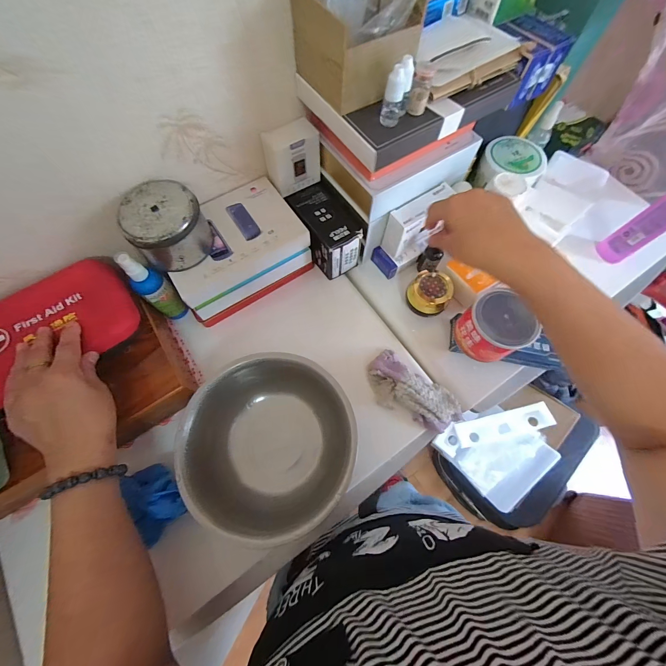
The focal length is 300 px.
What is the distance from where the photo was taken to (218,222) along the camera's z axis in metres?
0.42

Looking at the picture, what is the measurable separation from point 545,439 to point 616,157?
846 millimetres

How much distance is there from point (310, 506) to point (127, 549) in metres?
0.20

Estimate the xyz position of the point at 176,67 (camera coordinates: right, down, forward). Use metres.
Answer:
(-0.159, -0.269, 0.304)

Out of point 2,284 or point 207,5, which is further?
point 2,284

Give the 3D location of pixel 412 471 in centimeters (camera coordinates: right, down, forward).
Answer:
(34.4, 60.3, 130.2)

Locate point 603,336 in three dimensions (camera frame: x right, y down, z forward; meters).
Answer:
(0.238, 0.003, 0.264)

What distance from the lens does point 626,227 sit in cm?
49.3

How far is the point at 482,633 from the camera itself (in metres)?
0.20

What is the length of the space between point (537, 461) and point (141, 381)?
3.907 feet

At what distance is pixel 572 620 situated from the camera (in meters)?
0.19

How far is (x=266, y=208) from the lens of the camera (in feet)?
1.42

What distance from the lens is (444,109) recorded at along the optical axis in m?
0.35

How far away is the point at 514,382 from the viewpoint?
0.47 meters

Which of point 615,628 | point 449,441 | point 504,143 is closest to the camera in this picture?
point 615,628

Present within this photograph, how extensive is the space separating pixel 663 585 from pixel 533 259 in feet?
0.83

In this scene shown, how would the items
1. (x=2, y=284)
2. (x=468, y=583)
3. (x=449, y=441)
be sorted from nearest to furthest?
(x=468, y=583)
(x=2, y=284)
(x=449, y=441)

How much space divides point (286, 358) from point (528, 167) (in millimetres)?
473

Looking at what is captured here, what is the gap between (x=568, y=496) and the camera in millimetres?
1232

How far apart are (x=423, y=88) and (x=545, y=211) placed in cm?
31.1

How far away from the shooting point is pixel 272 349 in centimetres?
48.0

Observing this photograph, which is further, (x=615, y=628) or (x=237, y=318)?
(x=237, y=318)

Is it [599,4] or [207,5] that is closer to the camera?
[207,5]
